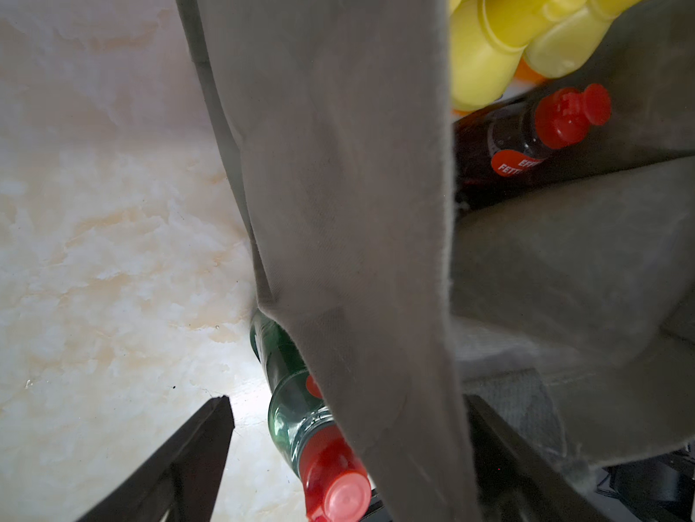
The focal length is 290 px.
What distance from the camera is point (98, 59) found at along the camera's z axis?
236 mm

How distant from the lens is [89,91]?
0.774ft

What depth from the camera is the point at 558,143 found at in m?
0.18

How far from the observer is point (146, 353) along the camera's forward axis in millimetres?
266

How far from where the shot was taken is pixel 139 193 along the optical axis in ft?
0.83

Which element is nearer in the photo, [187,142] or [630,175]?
[630,175]

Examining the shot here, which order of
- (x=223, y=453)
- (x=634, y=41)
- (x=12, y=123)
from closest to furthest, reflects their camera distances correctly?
(x=223, y=453) → (x=634, y=41) → (x=12, y=123)

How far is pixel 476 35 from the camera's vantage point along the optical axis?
11.9 cm

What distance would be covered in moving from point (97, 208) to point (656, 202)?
38.6 cm

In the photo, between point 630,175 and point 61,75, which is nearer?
point 630,175

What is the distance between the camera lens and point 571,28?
14.3 centimetres

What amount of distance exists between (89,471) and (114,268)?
16.9cm

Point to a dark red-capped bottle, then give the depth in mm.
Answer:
[520, 131], 188 mm

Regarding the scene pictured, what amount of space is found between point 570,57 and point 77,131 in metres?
0.35

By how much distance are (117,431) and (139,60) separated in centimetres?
31.1

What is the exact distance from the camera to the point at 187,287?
274mm

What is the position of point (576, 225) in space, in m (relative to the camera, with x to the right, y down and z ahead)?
(0.127, -0.019, 0.165)

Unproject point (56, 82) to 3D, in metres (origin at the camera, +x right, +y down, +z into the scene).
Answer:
(-0.239, -0.137, 0.228)
